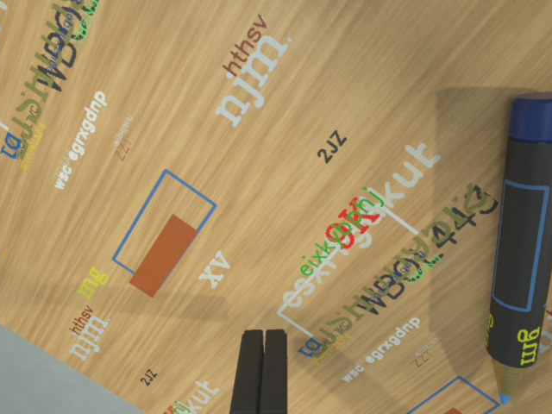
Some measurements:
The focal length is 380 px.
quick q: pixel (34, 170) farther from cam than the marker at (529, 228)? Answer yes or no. Yes.
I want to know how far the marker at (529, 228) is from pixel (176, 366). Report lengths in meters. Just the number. 0.166
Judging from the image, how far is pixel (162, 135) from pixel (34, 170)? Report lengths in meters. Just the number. 0.061
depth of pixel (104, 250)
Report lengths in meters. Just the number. 0.171
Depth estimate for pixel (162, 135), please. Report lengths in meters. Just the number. 0.145
